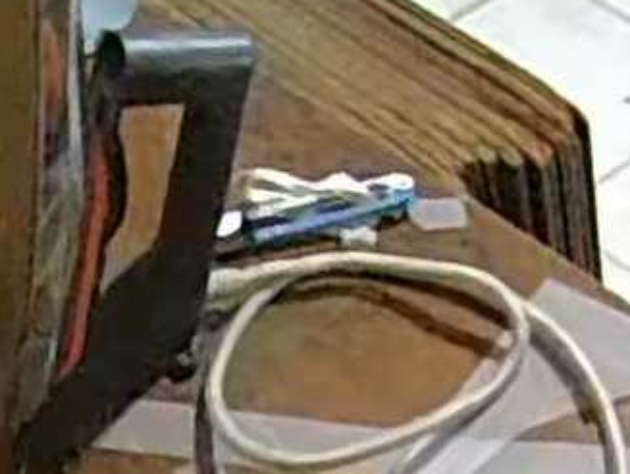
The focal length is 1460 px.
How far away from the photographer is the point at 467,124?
765 millimetres

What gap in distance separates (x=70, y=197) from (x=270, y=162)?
161mm

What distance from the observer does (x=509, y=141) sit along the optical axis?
752mm

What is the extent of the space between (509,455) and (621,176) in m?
1.384

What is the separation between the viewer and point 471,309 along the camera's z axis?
65.2 centimetres

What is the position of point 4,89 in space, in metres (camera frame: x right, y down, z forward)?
(-0.120, -0.057, 0.576)

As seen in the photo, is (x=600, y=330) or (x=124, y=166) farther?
(x=600, y=330)

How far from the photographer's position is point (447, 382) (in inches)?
24.96

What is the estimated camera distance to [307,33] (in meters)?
0.833

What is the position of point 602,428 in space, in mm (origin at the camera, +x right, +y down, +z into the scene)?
(118, 79, 601)

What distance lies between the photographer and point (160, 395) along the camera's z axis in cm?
63.3

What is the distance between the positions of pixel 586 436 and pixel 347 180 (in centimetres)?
17.7

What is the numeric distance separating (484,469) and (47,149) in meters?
0.215

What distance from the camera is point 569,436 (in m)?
0.602

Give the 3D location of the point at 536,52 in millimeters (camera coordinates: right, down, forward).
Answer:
(327, -271, 2131)

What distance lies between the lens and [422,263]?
2.186 feet

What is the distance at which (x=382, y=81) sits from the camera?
785 millimetres

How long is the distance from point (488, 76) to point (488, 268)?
0.509 feet

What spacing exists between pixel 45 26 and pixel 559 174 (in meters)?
0.304
